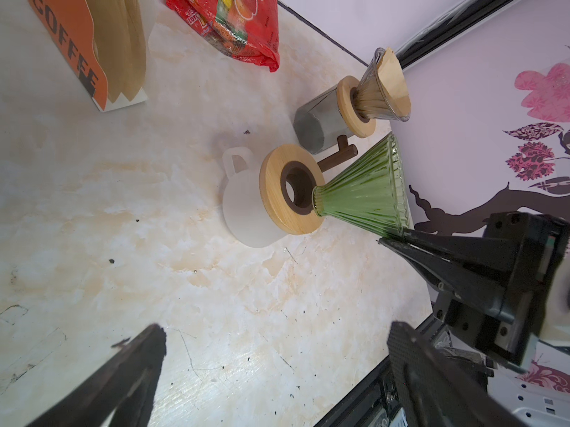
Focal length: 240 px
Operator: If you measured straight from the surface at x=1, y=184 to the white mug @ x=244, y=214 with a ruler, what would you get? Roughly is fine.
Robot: 8 in
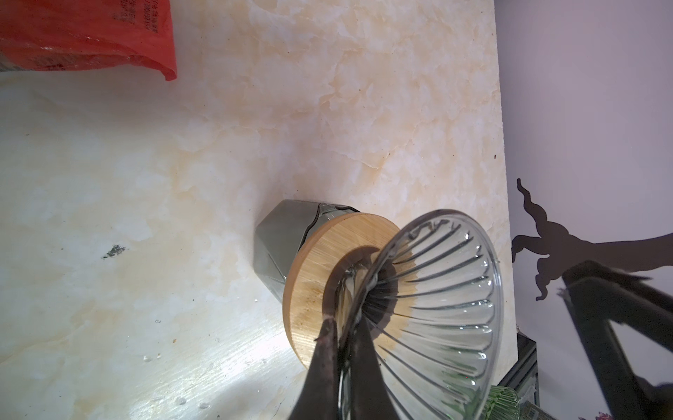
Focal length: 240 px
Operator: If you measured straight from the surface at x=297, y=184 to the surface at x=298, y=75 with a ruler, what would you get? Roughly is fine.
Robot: 4 in
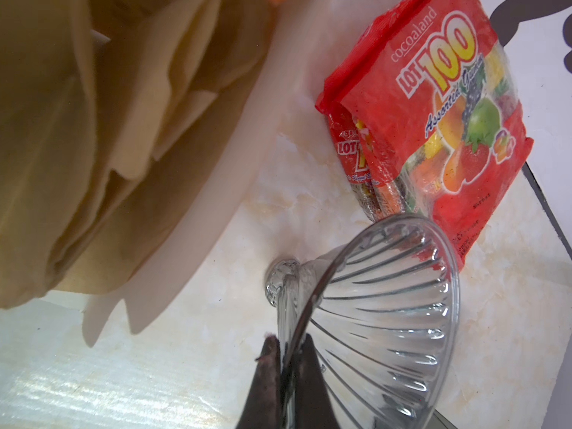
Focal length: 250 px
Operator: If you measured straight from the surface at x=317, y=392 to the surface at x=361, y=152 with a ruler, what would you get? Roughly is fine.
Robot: 5 in
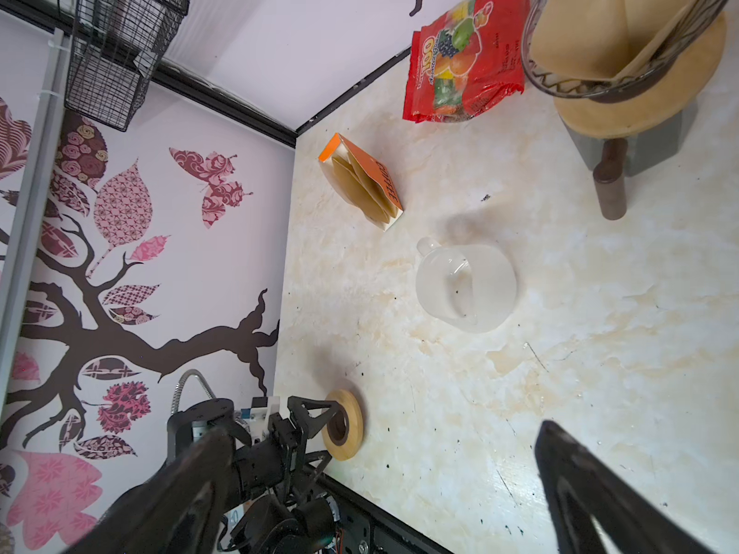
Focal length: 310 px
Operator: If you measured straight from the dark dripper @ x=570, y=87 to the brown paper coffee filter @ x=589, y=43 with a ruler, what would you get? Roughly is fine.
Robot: 2 in
